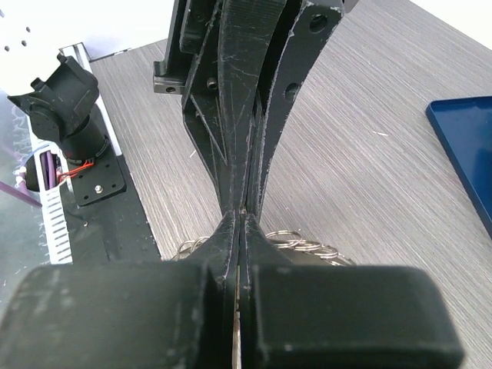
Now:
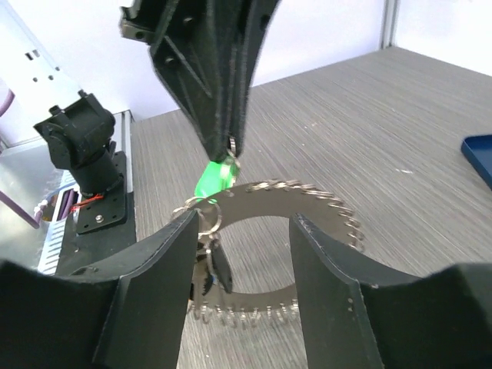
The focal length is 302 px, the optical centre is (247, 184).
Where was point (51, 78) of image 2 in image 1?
[24, 43]
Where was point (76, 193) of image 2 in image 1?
[55, 156]
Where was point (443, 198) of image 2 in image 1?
[410, 161]
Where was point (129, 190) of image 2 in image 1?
[118, 153]
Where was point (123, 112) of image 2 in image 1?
[75, 46]
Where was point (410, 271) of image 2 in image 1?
[386, 228]
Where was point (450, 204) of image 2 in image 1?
[416, 166]
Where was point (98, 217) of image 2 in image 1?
[97, 187]
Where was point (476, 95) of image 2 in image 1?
[439, 50]
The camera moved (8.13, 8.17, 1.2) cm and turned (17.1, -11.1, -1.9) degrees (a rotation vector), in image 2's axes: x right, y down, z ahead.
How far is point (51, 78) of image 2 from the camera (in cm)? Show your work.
In image 1: (24, 43)
Lens distortion: small
With the camera's turn undone = (24, 43) rotated by (-17.1, 11.1, 1.9) degrees = (120, 146)
Parallax in x = 120 − 51 = 69 px
Pixels from centre = 120 − 247 = -127 px
Depth = (focal length × move right − pixels from centre × move ahead) / parallax = (302 × 8.13 − (-127) × 1.2) / 69 = (2455.26 − (-152.4)) / 69 = 2607.66 / 69 = 37.8 cm
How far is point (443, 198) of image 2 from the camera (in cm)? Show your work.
In image 1: (410, 161)
Lens distortion: small
With the camera's turn undone = (410, 161) rotated by (-17.1, 11.1, 1.9) degrees = (501, 263)
Parallax in y = 263 − 198 = 65 px
Pixels from centre = 263 − 184 = 79 px
Depth = (focal length × move down − pixels from centre × move ahead) / parallax = (302 × 8.17 − 79 × 1.2) / 65 = (2467.34 − 94.8) / 65 = 2372.54 / 65 = 36.5 cm
